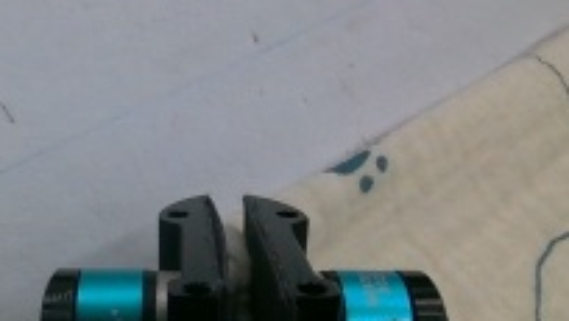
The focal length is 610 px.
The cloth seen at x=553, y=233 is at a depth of 5.7 in.
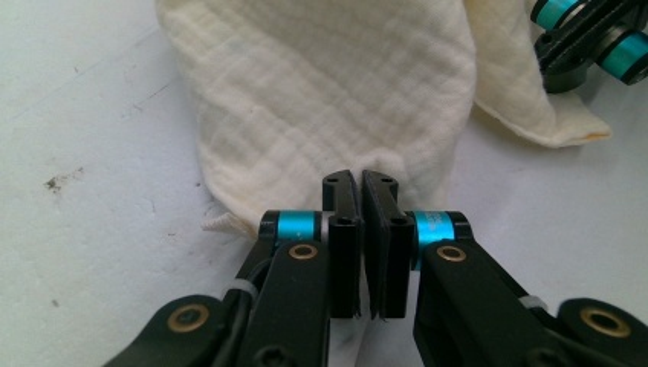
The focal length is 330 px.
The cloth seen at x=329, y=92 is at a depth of 4.5 in.
